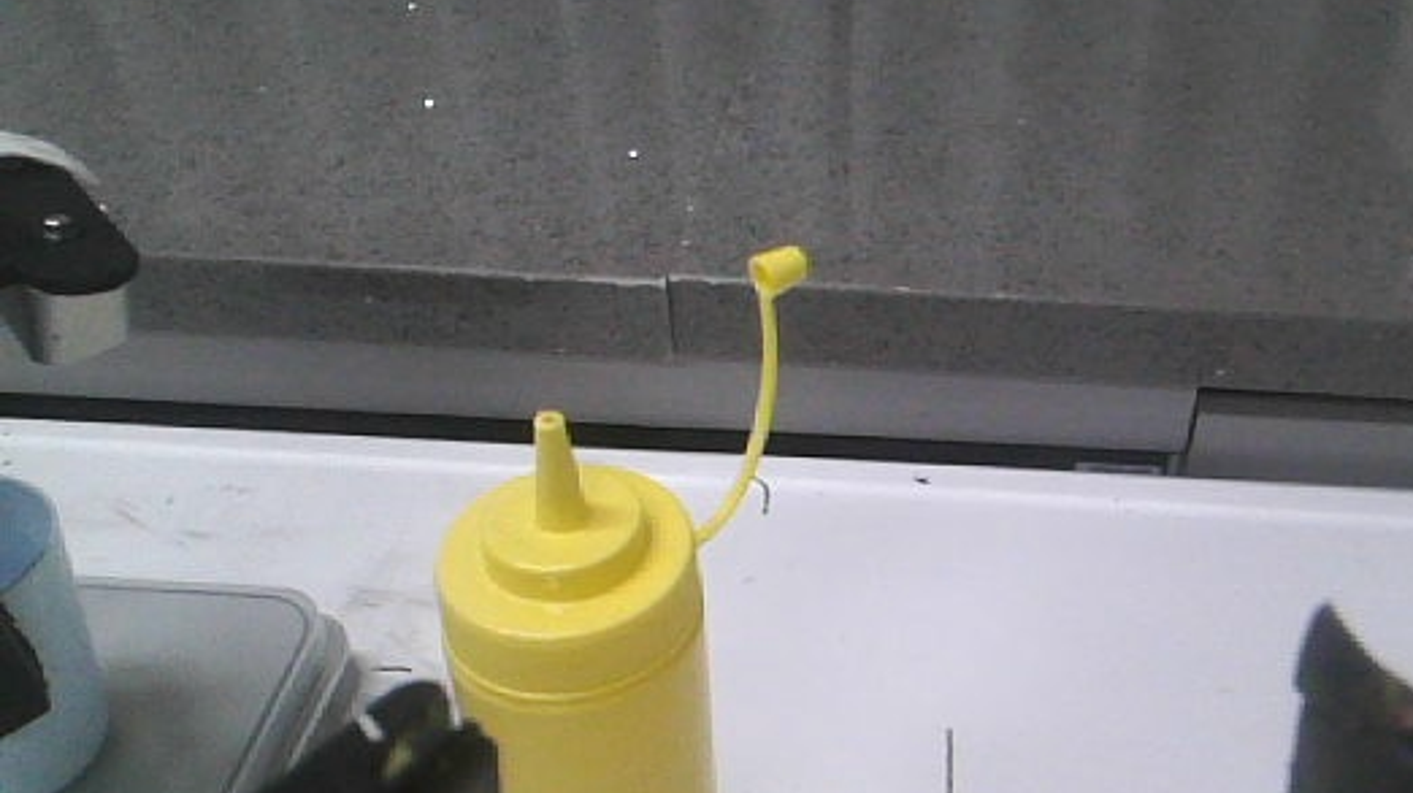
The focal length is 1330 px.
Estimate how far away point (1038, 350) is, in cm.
54.7
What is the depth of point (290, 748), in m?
0.44
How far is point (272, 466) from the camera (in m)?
0.58
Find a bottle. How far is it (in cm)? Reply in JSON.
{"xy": [569, 569], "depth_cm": 29.5}
